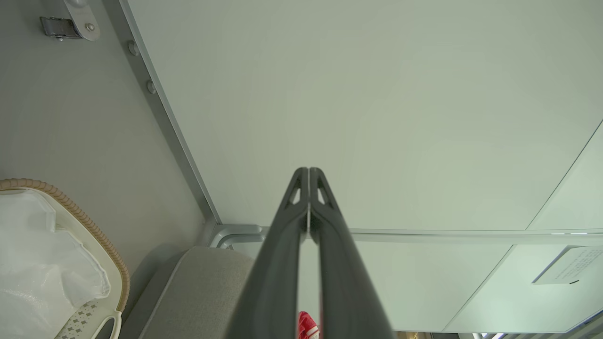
Q1. Is point (425, 230) or is point (115, 56) the farther one from the camera?
A1. point (425, 230)

Q2. Is point (143, 44) or is point (525, 29) the farther one from the camera?
A2. point (143, 44)

Q3. Is point (114, 214) or is point (421, 280) the farther one from the camera?
A3. point (421, 280)

Q4. From the camera's point of view, is point (468, 208) more than 30 cm away? (yes/no)
A4. yes

